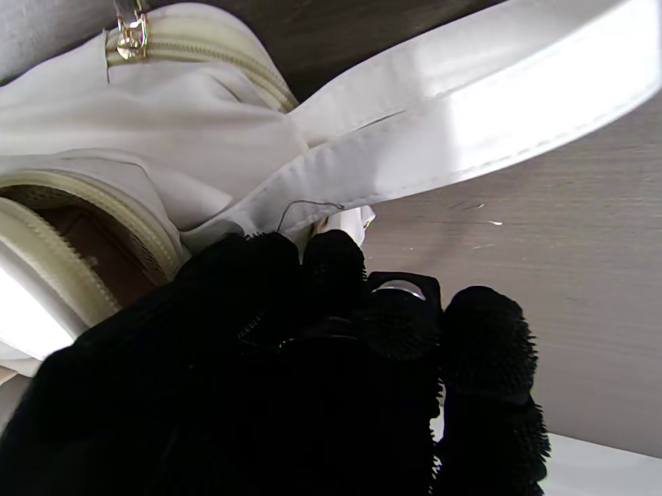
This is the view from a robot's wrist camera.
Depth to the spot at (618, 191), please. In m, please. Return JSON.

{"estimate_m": 0.138}

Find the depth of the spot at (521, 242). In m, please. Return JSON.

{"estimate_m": 0.173}

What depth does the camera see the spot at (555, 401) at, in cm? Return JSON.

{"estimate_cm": 32.6}

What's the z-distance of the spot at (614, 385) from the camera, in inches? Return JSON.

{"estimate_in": 10.5}

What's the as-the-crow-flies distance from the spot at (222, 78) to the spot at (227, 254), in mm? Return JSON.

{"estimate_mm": 66}

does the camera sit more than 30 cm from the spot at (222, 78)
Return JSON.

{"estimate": false}

